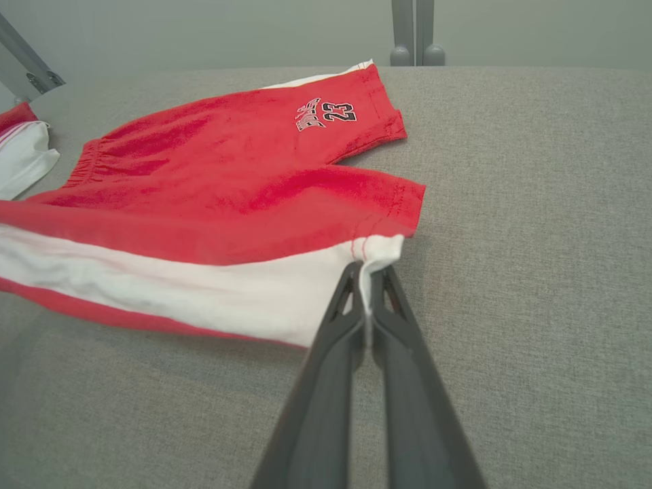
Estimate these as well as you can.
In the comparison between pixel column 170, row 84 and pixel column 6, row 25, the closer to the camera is pixel column 170, row 84.
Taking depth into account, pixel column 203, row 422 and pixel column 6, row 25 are 1.162 m apart.
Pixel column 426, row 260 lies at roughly 0.240 m from the camera.
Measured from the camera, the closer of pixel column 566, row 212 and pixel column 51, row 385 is pixel column 566, row 212.
